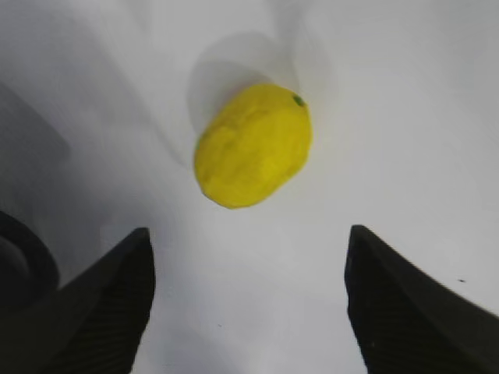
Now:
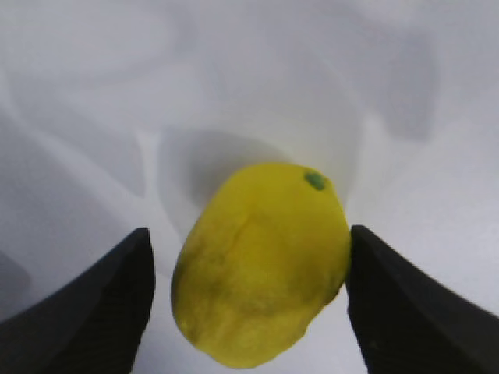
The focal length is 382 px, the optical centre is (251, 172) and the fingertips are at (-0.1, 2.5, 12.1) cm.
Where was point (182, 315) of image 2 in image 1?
[202, 161]
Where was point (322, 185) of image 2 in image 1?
[302, 103]
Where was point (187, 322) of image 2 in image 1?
[204, 166]
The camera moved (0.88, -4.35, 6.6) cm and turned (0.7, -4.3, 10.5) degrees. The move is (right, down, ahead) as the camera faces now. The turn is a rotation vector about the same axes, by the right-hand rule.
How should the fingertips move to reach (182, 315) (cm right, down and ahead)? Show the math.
In image 1: (202, 161)
Lens distortion: small
Corrected for the turn = (202, 161) rotated by (-0.7, 4.3, -10.5) degrees = (230, 172)
Parallax in y = 172 − 315 = -143 px
Pixels from centre = 172 − 172 = 0 px
Depth = (focal length × move down − pixels from centre × move ahead) / parallax = (382 × (-4.35) − 0 × 6.6) / (-143) = (-1661.7 − 0) / (-143) = -1661.7 / (-143) = 11.6 cm
Right of the camera = (x − centre x) × depth / focal length = (182 − 251) × 11.6 / 382 = -2.1 cm
Down from the camera = (y − centre y) × depth / focal length = (315 − 172) × 11.6 / 382 = 4.3 cm
From the fingertips = (right, down, depth) − fingertips = (-2.1, 4.3, 11.6) − (-0.1, 2.5, 12.1) = (-2.0, 1.8, -0.5) cm
Between the fingers? maybe
